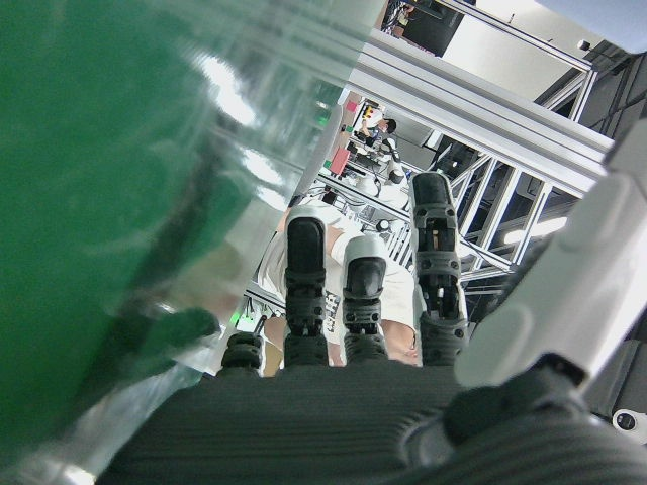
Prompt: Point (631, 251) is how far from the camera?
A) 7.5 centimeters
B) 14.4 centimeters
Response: A) 7.5 centimeters

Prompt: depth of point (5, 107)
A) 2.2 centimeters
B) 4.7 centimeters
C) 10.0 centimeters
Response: B) 4.7 centimeters

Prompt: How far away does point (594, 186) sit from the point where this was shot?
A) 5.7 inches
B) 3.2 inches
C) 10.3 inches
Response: B) 3.2 inches

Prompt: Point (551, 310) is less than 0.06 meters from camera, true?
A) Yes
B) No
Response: B) No

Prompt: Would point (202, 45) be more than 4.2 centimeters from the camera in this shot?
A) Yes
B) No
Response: A) Yes

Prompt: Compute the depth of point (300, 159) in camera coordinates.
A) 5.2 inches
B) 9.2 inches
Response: B) 9.2 inches

